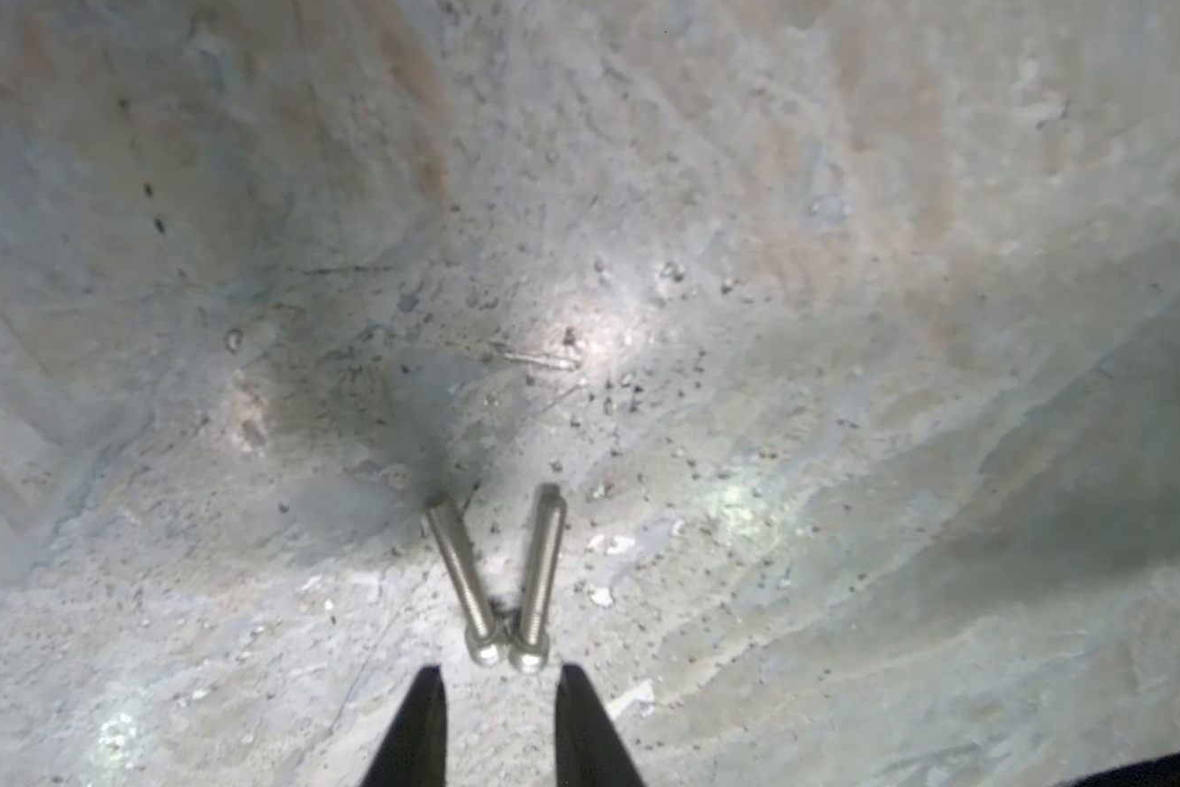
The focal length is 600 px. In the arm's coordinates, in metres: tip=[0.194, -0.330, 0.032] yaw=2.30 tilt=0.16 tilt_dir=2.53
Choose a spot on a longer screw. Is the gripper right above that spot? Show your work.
Longer screw: at (485, 632)
Going straight down, the gripper lands at: (483, 557)
Offset right in the image ≈ 0.000 m
Offset up in the image ≈ -0.017 m
Image right, in the arm's axes = (cos(yaw), sin(yaw)) = (cos(2.30), sin(2.30)) = (-0.666, 0.746)
Image up, in the arm's axes = (-sin(yaw), cos(yaw)) = (-0.746, -0.666)
Move = offset right × image right + offset up × image up = 0.000 × (-0.666, 0.746) + (-0.017) × (-0.746, -0.666) = (0.013, 0.011) m
New position = tip + move = (0.194, -0.330) + (0.013, 0.011) = (0.207, -0.319) m
Length of the move = √(0.013² + 0.011²) = 0.017 m
Lined up (within 0.02 m)? 0.017 < 0.02, so yes
